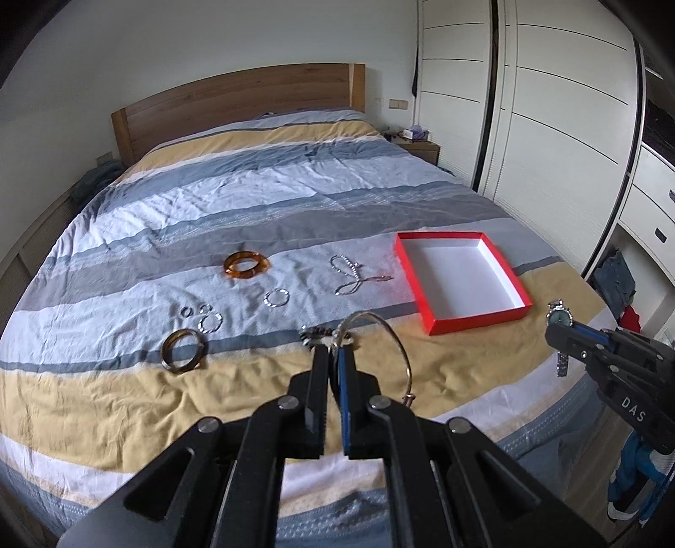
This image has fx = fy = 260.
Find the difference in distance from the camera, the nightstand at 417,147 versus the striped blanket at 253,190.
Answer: 88 centimetres
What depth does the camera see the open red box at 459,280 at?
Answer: 44 centimetres
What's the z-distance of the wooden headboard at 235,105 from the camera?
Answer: 136 centimetres
